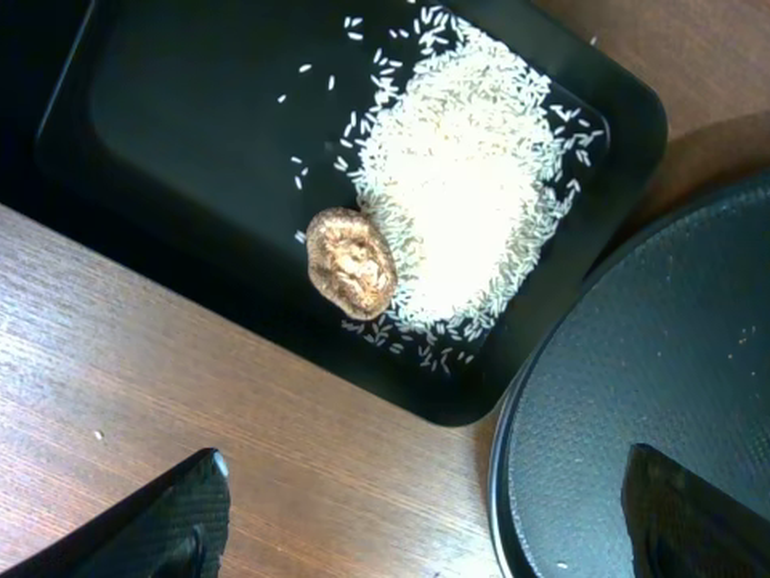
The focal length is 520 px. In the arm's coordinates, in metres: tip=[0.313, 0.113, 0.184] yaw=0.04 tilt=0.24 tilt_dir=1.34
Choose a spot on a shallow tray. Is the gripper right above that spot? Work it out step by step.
Shallow tray: pixel (106, 130)
Going straight down, the gripper lands at: (405, 276)
Gap right in the picture: about -0.145 m
Gap up in the picture: about 0.073 m
Picture right, in the arm's axes = (cos(yaw), sin(yaw)) = (cos(0.04), sin(0.04)) = (0.999, 0.040)
Picture up, in the arm's axes = (-sin(yaw), cos(yaw)) = (-0.040, 0.999)
Move = gap right * picture right + gap up * picture up = -0.145 * (0.999, 0.040) + 0.073 * (-0.040, 0.999) = (-0.148, 0.067) m
Goal = tip + move = (0.313, 0.113) + (-0.148, 0.067) = (0.165, 0.180) m
Length of the move = sqrt((-0.148)^2 + 0.067^2) = 0.162 m
Lined up (within 0.02 m)? 0.162 >= 0.02, so no
